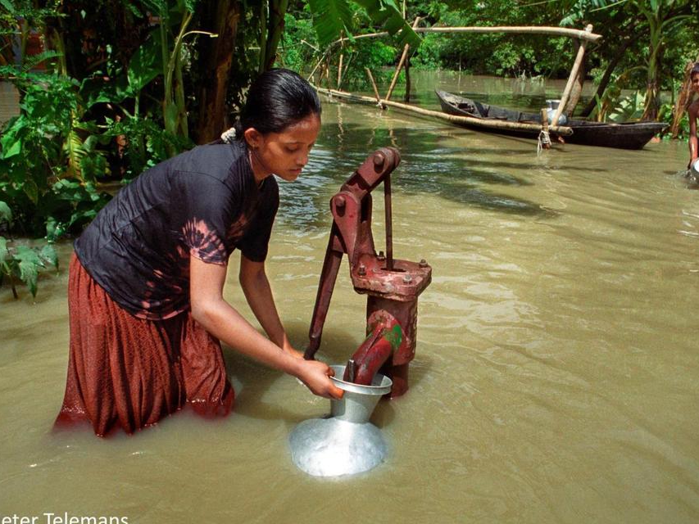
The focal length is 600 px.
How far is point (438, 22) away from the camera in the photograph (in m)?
24.0

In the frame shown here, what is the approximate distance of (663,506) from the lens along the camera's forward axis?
177 cm

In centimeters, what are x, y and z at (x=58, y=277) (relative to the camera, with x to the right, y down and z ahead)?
(-163, 9, 343)

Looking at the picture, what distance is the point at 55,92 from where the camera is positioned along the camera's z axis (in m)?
3.29

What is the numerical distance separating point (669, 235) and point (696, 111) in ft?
8.60

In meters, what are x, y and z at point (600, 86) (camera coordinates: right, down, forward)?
(4.90, -3.43, 11.70)

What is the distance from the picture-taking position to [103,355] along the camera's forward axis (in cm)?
187

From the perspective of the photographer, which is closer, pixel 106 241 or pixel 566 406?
pixel 106 241

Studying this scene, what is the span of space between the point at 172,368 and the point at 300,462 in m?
0.54

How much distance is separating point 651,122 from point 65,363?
8459 mm

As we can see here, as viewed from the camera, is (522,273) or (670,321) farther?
(522,273)

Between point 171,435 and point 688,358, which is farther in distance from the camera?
point 688,358

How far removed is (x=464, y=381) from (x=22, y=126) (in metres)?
2.63

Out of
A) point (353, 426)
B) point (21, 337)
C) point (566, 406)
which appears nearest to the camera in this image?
point (353, 426)

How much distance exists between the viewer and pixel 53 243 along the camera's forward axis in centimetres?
382

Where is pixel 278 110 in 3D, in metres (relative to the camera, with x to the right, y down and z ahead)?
(-0.19, -0.40, 1.61)

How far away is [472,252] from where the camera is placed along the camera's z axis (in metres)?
4.03

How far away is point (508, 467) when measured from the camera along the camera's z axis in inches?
76.4

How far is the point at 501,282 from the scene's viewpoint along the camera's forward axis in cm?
354

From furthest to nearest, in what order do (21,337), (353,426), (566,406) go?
1. (21,337)
2. (566,406)
3. (353,426)

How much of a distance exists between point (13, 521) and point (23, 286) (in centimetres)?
191

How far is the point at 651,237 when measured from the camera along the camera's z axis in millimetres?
4446

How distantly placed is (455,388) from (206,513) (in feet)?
3.62
